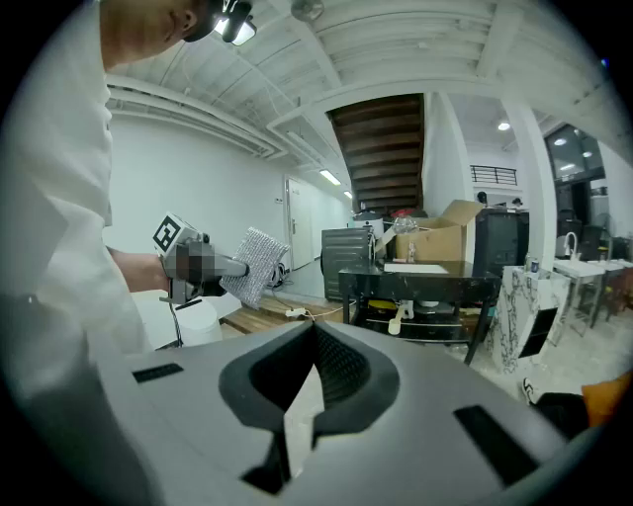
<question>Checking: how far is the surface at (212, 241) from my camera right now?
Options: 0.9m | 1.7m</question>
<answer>1.7m</answer>
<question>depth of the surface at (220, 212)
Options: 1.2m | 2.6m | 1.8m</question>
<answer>1.8m</answer>
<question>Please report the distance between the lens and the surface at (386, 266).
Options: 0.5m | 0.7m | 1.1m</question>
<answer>1.1m</answer>
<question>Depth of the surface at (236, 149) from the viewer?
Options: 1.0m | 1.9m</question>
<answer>1.9m</answer>
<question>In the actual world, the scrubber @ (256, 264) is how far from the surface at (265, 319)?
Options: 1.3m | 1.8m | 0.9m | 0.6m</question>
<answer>1.8m</answer>
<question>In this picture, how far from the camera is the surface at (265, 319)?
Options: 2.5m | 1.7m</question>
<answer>1.7m</answer>
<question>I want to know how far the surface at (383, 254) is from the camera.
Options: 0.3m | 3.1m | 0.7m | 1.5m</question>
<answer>1.5m</answer>
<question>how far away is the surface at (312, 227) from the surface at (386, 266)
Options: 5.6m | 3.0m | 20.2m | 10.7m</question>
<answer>3.0m</answer>
